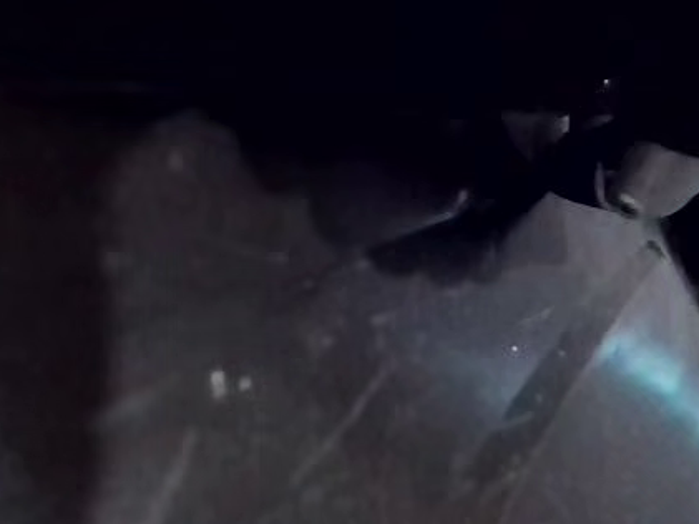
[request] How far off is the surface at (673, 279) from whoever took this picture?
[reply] 7.1 in
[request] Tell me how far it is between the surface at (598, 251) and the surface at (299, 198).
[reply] 4.2 in
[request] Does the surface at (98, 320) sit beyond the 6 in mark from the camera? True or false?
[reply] false
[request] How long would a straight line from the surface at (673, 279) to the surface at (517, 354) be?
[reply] 3.7 in
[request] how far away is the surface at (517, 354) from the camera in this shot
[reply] 5.0 in
